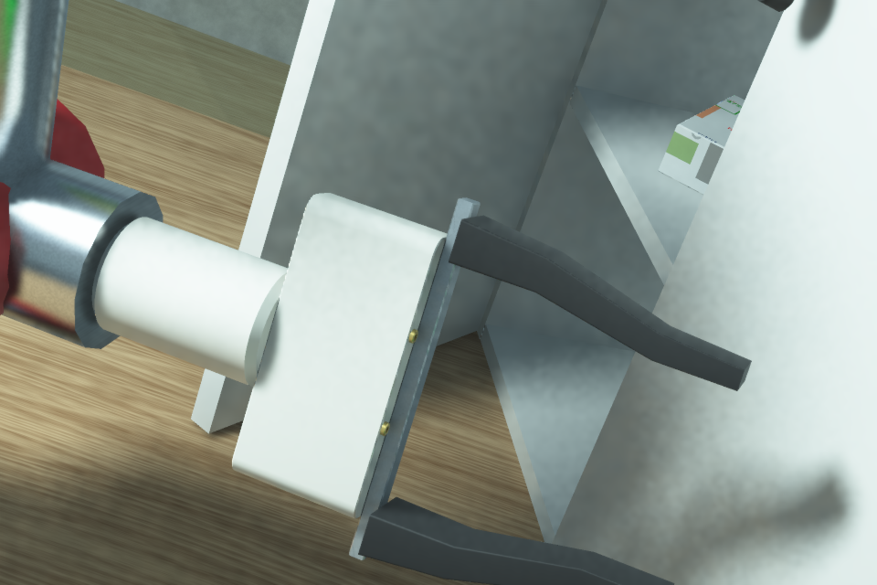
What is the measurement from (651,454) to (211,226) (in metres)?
0.415

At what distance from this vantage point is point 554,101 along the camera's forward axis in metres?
0.922

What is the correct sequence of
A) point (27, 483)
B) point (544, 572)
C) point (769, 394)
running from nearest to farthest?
point (544, 572) → point (769, 394) → point (27, 483)

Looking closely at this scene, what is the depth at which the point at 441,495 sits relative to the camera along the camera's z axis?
0.850 meters

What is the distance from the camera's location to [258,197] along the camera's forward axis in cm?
77.0

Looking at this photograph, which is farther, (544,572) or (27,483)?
(27,483)

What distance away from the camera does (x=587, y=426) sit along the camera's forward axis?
0.932 metres

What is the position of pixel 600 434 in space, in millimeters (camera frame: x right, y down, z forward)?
(77, 67, 760)

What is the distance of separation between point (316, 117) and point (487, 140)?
16.0cm

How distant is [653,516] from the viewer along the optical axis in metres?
0.689

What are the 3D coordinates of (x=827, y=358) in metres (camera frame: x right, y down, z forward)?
(0.140, 0.024, 0.577)

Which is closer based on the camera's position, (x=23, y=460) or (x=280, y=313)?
(x=280, y=313)

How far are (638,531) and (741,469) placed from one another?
9.1cm

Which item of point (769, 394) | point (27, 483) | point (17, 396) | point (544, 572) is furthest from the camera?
point (17, 396)

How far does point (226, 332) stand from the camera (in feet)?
1.810

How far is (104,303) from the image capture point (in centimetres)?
56.5

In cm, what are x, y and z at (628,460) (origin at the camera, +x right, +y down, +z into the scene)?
(8.6, 7.6, 72.4)

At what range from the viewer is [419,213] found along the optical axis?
0.873 meters

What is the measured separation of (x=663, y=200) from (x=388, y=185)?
0.465 ft

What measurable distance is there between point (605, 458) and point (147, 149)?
0.469 metres

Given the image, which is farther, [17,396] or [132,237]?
[17,396]

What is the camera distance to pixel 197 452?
817 mm

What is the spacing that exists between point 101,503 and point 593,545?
0.233 meters
